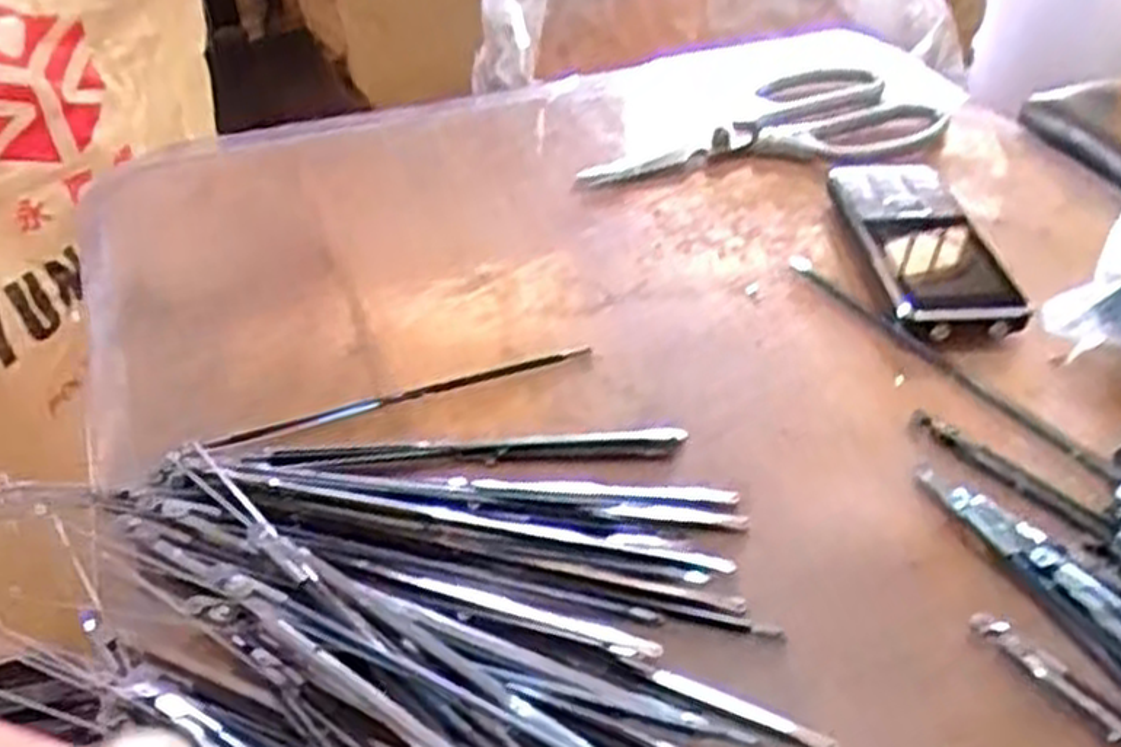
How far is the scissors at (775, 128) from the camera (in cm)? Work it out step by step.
Edge pixels: (577, 173), (936, 140)
Actual size parallel to the image plane ≈ 19.4 cm
Apparent size = √((936 - 577)² + (173 - 140)²) = 361 px
Focal length ≈ 1080 px
Depth = focal length × actual size / apparent size = 1080 × 19.4 / 361 = 58.0 cm
